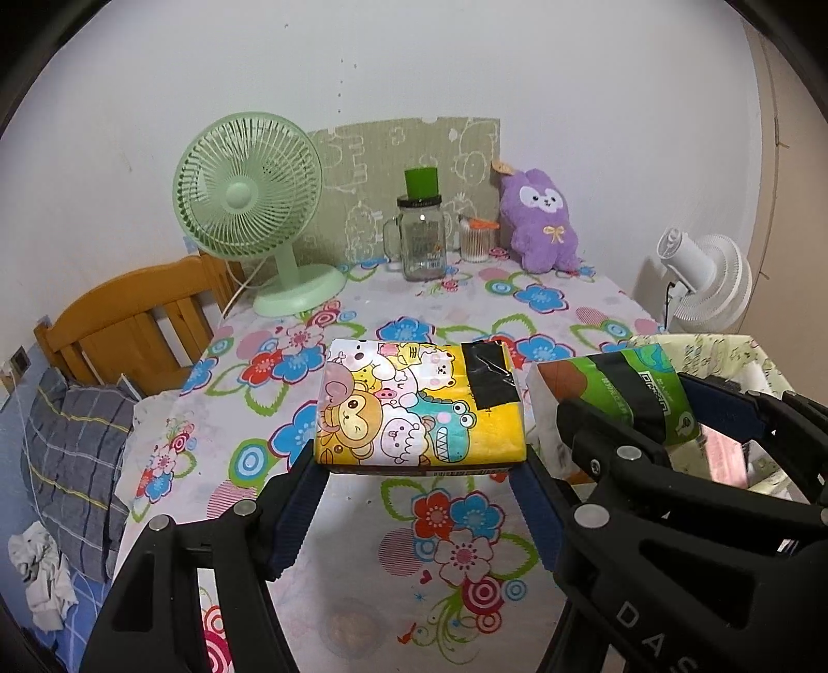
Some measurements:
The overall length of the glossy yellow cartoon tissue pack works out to 73 mm.
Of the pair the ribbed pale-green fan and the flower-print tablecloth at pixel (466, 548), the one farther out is the ribbed pale-green fan.
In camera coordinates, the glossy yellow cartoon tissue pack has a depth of 110 mm.
